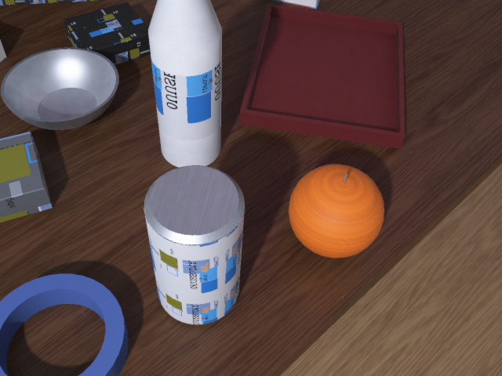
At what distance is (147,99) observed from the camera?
1.956 ft

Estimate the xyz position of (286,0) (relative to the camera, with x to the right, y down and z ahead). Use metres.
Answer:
(0.047, -0.249, 0.727)

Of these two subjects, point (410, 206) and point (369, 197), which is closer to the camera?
point (369, 197)

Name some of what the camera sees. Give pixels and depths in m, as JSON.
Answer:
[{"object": "box", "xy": [110, 33], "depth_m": 0.621}, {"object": "bowl", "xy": [60, 88], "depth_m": 0.593}]

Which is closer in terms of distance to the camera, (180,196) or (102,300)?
(180,196)

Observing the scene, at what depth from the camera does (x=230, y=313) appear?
1.445ft

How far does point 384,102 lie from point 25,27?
438mm

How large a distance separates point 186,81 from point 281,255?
0.17 m

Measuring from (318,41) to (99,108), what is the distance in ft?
0.95

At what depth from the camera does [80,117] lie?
522 mm

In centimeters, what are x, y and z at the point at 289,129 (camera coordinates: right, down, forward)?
(4.1, -6.1, 57.2)

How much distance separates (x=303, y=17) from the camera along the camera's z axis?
0.69 metres

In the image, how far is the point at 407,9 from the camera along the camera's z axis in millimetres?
735

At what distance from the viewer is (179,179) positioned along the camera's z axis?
368mm

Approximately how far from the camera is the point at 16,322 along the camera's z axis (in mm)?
417

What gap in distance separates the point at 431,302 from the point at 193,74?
0.91 m

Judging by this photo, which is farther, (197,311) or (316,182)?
(316,182)

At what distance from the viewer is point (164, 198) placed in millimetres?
357
